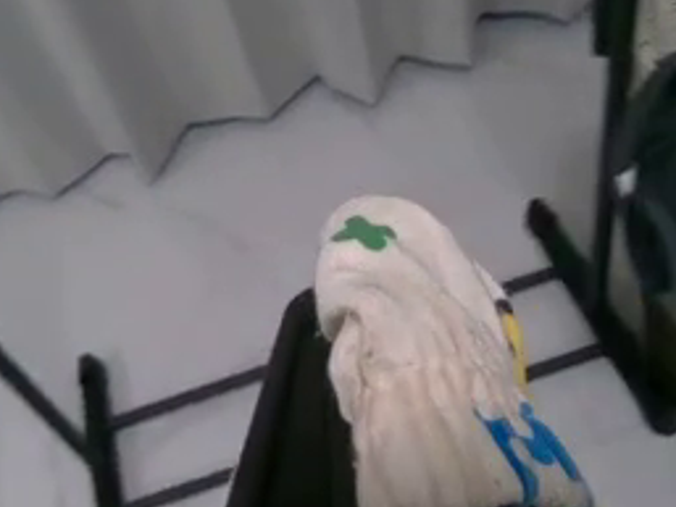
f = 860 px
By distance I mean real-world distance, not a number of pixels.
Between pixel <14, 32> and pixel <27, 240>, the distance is 0.36 metres.
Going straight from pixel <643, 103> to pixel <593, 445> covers 0.49 metres.
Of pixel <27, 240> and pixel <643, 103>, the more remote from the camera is pixel <27, 240>.
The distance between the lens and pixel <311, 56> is 1.54 metres.
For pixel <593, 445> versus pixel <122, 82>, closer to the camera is pixel <593, 445>.
